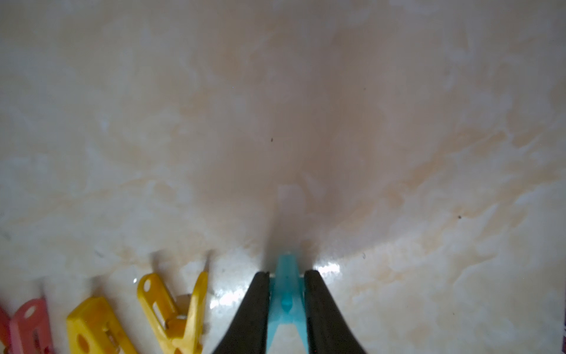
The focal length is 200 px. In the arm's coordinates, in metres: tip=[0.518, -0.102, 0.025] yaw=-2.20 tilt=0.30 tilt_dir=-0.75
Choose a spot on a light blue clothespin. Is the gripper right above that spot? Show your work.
Light blue clothespin: pixel (287, 283)
Going straight down, the gripper lands at: (284, 287)
Error right in the image ≈ 0.001 m
Error up in the image ≈ 0.008 m
Image right, in the arm's axes = (cos(yaw), sin(yaw)) = (cos(-2.20), sin(-2.20)) = (-0.589, -0.808)
Image up, in the arm's axes = (-sin(yaw), cos(yaw)) = (0.808, -0.589)
Move = error right * image right + error up * image up = 0.001 * (-0.589, -0.808) + 0.008 * (0.808, -0.589) = (0.006, -0.006) m
New position = tip + move = (0.518, -0.102) + (0.006, -0.006) = (0.524, -0.108) m
Distance to move = sqrt(0.006^2 + (-0.006)^2) = 0.008 m
Lined up (within 0.02 m)? 0.008 < 0.02, so yes
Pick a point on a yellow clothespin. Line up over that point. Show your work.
Yellow clothespin: pixel (177, 332)
Going straight down, the gripper lands at: (284, 287)
Error right in the image ≈ -0.052 m
Error up in the image ≈ -0.022 m
Image right, in the arm's axes = (cos(yaw), sin(yaw)) = (cos(-2.20), sin(-2.20)) = (-0.589, -0.808)
Image up, in the arm's axes = (-sin(yaw), cos(yaw)) = (0.808, -0.589)
Move = error right * image right + error up * image up = -0.052 * (-0.589, -0.808) + (-0.022) * (0.808, -0.589) = (0.013, 0.055) m
New position = tip + move = (0.518, -0.102) + (0.013, 0.055) = (0.531, -0.047) m
Distance to move = sqrt(0.013^2 + 0.055^2) = 0.057 m
Lined up already (within 0.02 m)? 0.057 >= 0.02, so no
